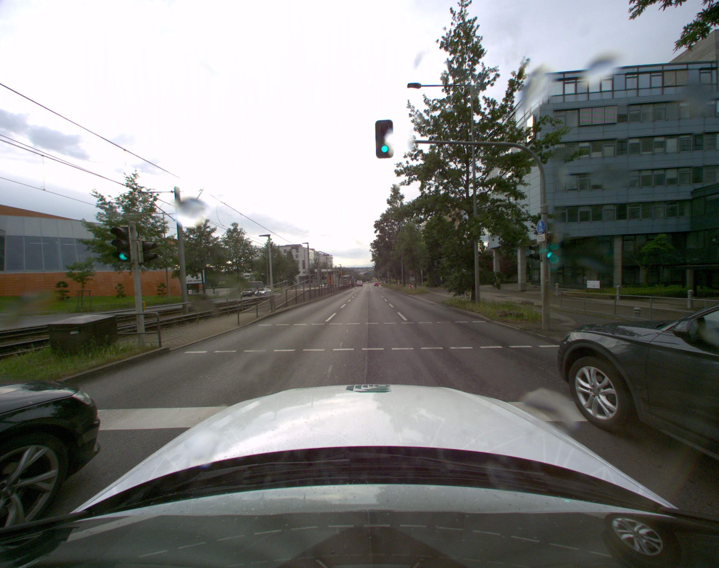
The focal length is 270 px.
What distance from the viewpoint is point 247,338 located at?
7836 mm

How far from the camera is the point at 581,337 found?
290 centimetres

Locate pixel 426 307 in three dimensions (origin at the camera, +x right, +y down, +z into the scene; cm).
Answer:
(380, 151, 1662)

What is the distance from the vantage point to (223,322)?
11304 millimetres

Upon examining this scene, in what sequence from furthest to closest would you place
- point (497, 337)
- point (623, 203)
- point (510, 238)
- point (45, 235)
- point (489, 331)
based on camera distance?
point (45, 235), point (623, 203), point (510, 238), point (489, 331), point (497, 337)

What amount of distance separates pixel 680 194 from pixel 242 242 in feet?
199

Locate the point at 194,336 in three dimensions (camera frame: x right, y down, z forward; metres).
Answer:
(-5.36, 1.66, 8.47)

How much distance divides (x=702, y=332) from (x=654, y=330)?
0.24 meters

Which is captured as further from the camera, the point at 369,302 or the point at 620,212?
the point at 620,212

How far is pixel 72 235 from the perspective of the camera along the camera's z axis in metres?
37.6

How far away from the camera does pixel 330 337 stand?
25.2 feet

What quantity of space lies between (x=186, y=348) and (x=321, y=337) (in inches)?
132

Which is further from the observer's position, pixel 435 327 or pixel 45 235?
pixel 45 235

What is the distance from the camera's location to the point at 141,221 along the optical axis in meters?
28.4

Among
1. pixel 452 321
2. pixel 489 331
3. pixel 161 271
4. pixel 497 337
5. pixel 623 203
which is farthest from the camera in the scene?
pixel 161 271

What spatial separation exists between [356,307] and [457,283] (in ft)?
20.6

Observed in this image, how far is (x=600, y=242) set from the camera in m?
29.5

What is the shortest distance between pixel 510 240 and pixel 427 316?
540 centimetres

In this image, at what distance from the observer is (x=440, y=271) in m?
47.0

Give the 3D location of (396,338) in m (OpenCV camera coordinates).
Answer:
(0.89, 1.56, 7.61)

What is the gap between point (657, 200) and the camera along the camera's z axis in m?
28.3

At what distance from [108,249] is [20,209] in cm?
4114

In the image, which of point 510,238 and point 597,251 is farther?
point 597,251
